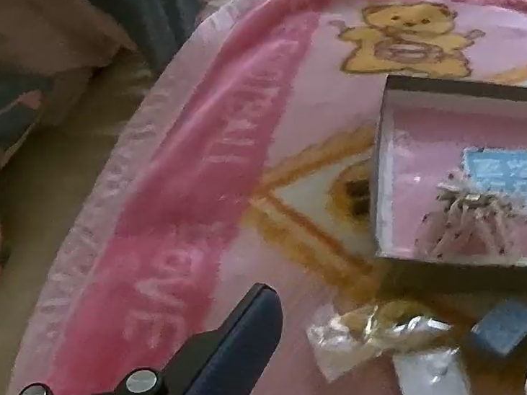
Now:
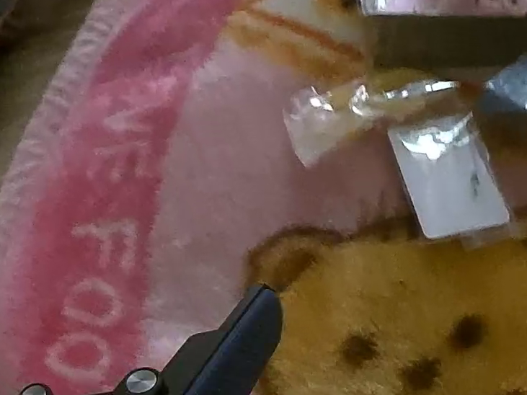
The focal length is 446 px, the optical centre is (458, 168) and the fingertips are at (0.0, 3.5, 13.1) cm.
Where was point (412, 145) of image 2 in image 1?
[411, 371]
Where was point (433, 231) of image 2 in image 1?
out of view
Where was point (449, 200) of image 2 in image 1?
out of view
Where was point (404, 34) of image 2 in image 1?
[409, 273]
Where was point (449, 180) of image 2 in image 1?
out of view
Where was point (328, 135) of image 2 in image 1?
[346, 359]
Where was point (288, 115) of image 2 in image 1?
[310, 330]
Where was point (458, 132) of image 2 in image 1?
[448, 365]
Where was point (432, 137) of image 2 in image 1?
[427, 366]
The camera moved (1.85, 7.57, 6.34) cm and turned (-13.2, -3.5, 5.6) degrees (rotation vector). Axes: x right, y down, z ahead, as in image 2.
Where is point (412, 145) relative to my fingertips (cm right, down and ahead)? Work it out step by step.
In image 1: (411, 371)
Lens distortion: too large to triangulate
Estimated depth ≈ 20.8 cm
Right of the camera = (x - centre x) · depth / focal length = (412 - 458) · 20.8 / 446 = -2.1 cm
Down from the camera = (y - centre y) · depth / focal length = (145 - 168) · 20.8 / 446 = -1.1 cm
Offset = (right, down, depth) - fingertips = (-2.1, -1.1, 20.8) - (0.0, 3.5, 13.1) = (-2.1, -4.6, 7.7) cm
If I closed now, would that point be between the fingertips? no
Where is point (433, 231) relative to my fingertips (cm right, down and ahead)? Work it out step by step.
In image 1: out of view, so can't triangulate
Estimated depth ≈ 18.3 cm
Right of the camera = (x - centre x) · depth / focal length = (433 - 458) · 18.3 / 446 = -1.0 cm
Down from the camera = (y - centre y) · depth / focal length = (231 - 168) · 18.3 / 446 = 2.6 cm
Offset = (right, down, depth) - fingertips = (-1.0, 2.6, 18.3) - (0.0, 3.5, 13.1) = (-1.0, -0.9, 5.2) cm
If I closed now, would that point be between the fingertips? no
